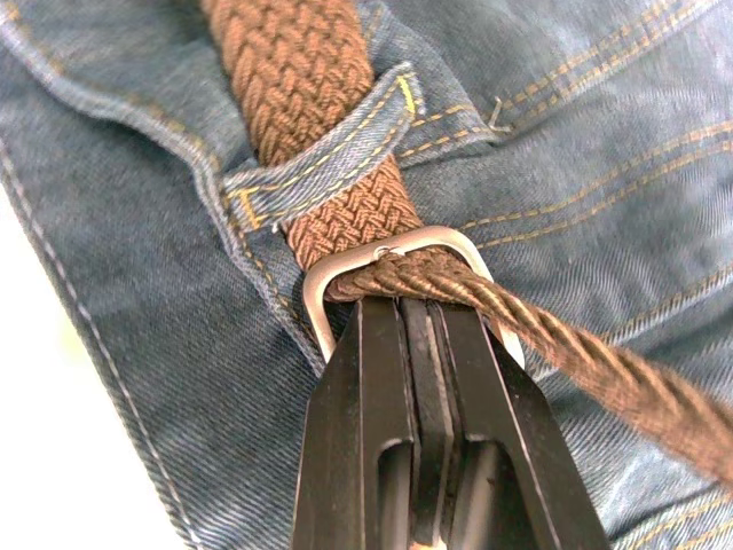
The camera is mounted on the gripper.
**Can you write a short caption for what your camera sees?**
Gripper at a belt buckle on jeans

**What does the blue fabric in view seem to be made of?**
Denim

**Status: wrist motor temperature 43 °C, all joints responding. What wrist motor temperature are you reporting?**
My wrist motor temperature is 43 °C.

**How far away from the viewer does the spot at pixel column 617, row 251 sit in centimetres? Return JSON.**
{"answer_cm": 10.7}

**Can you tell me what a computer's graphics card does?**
It processes images and video so they can be shown on a screen.

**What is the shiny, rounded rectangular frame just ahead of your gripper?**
A belt buckle

